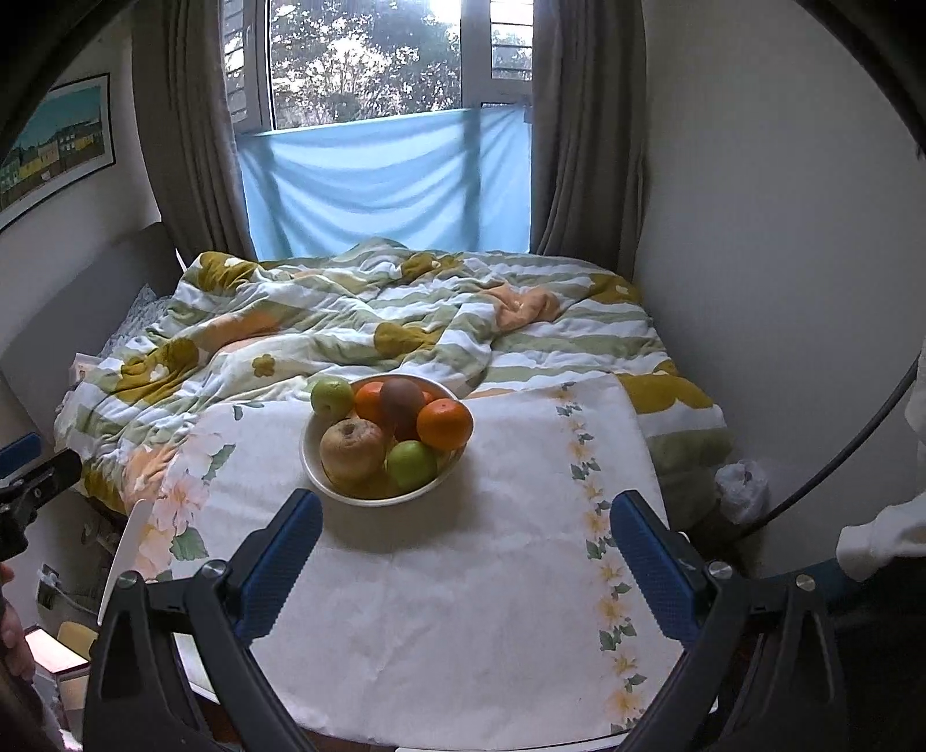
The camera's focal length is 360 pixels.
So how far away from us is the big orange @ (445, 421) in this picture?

Around 36.1 cm.

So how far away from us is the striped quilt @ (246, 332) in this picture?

Around 89.5 cm.

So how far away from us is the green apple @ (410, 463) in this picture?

Around 35.2 cm.

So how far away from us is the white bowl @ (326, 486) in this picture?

Around 34.7 cm.

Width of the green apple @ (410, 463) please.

It's about 5.1 cm across.

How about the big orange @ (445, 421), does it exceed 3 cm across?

Yes

